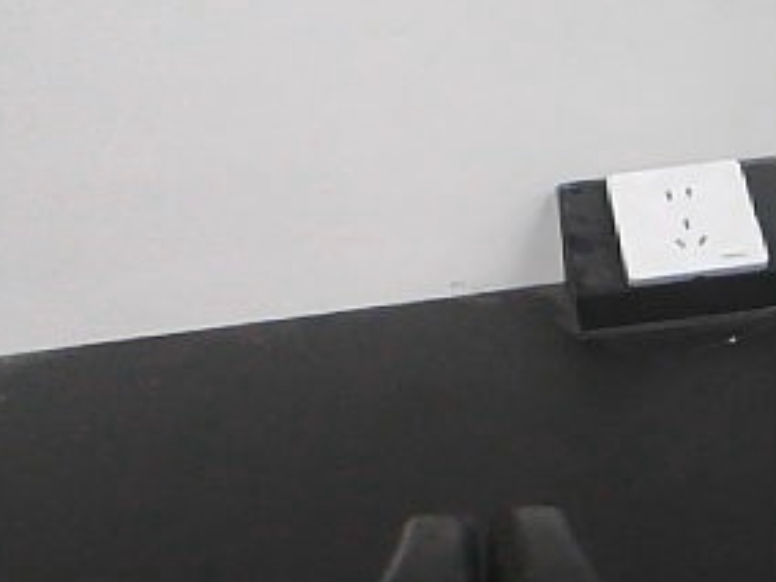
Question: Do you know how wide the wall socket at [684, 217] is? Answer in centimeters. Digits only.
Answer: 8.5

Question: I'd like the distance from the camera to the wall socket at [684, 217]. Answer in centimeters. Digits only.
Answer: 83.0

